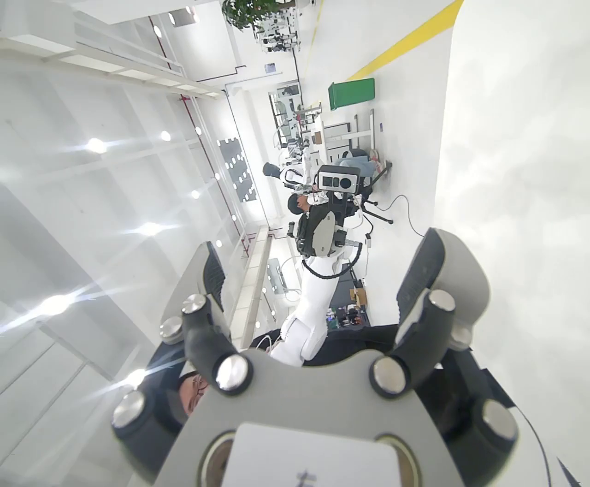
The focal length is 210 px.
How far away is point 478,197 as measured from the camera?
331 mm

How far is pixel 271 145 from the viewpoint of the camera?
7.000 metres

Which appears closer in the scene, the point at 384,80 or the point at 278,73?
the point at 384,80

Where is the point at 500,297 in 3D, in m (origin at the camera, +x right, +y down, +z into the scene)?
(0.295, 0.109, 0.323)

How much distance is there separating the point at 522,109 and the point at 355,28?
3.050m

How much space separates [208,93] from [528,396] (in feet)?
26.974

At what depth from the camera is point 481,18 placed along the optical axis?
10.63 inches

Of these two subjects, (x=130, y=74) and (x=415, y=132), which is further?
(x=130, y=74)

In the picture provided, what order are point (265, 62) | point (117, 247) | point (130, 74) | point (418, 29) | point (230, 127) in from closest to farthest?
1. point (418, 29)
2. point (117, 247)
3. point (130, 74)
4. point (265, 62)
5. point (230, 127)

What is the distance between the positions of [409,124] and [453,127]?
157.7cm

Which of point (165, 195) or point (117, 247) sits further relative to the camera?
point (165, 195)

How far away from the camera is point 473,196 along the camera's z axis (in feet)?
1.113

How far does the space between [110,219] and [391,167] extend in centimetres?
509.7

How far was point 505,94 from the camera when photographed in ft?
0.852

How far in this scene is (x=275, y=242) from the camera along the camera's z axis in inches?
300.27

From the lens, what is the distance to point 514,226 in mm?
281

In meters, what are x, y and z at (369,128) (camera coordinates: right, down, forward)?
(0.691, -1.211, 2.496)

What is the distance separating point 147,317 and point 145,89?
17.499 ft

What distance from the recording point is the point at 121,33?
453.1cm

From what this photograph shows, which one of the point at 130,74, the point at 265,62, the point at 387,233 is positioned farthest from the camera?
the point at 265,62

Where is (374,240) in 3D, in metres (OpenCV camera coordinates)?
(0.995, 0.211, 3.294)

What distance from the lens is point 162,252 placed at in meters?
4.784

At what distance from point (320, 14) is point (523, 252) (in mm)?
5199
